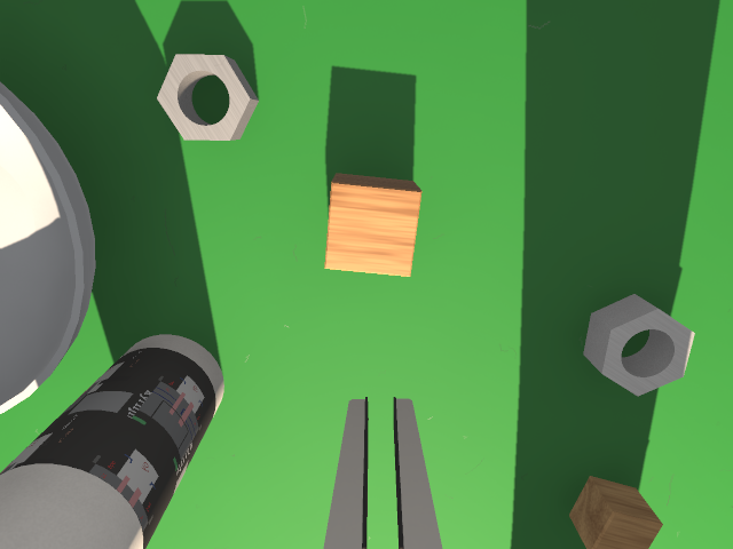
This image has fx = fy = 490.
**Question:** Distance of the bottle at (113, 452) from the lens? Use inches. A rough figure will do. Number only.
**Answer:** 6

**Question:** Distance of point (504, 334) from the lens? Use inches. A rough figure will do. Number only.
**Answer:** 10

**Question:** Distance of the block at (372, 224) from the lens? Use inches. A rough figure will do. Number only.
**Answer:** 8

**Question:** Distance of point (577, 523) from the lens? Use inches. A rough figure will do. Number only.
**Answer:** 10

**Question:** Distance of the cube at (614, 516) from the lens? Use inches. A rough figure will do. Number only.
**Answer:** 10

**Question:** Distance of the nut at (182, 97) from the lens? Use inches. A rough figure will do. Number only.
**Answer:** 8

